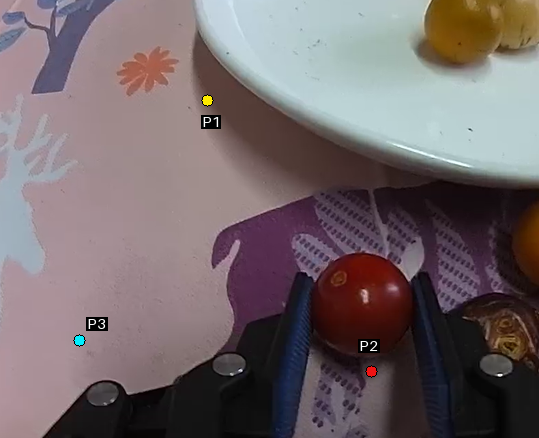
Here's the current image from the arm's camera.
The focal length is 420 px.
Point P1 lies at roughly 18 centimetres from the camera.
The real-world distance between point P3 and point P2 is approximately 10 centimetres.
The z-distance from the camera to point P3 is 13 centimetres.
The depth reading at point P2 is 12 centimetres.
